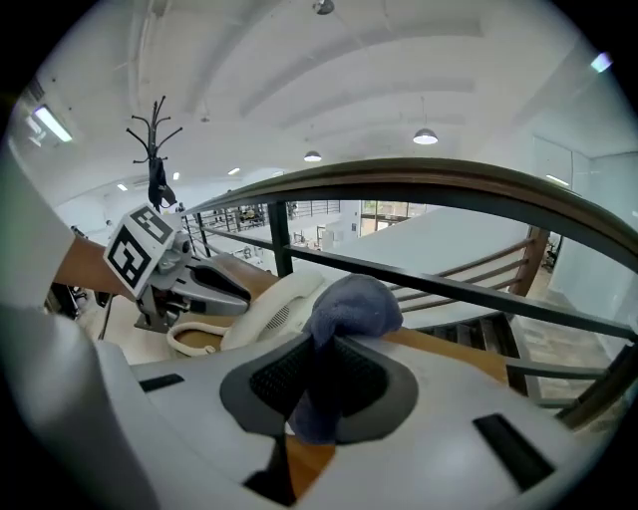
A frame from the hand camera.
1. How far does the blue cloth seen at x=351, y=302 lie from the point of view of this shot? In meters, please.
0.108 meters.
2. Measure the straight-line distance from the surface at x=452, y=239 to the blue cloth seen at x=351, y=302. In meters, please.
1.944 meters.
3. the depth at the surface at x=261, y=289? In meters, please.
0.531 meters.
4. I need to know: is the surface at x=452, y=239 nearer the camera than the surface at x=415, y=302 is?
Yes.
